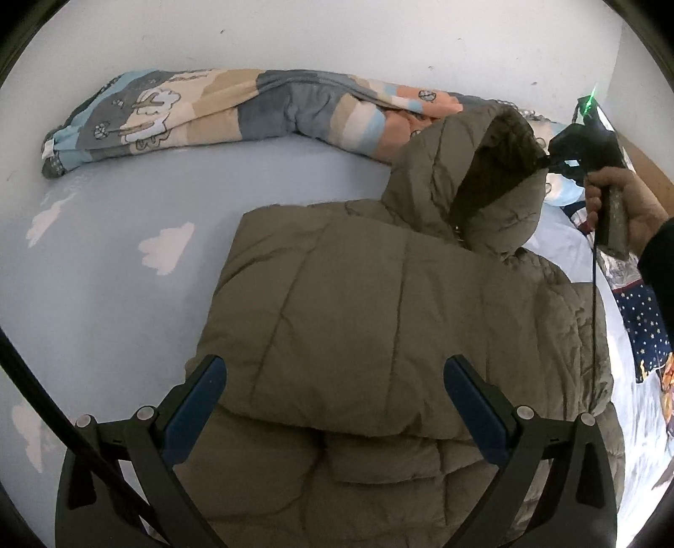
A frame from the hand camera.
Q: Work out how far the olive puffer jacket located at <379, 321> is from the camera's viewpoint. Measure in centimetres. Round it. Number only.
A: 16
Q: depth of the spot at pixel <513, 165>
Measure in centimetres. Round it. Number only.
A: 35
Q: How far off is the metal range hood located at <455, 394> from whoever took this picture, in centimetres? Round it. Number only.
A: not found
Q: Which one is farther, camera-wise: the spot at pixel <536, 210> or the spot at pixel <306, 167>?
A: spot at pixel <306, 167>
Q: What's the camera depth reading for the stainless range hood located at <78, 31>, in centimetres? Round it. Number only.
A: not in the image
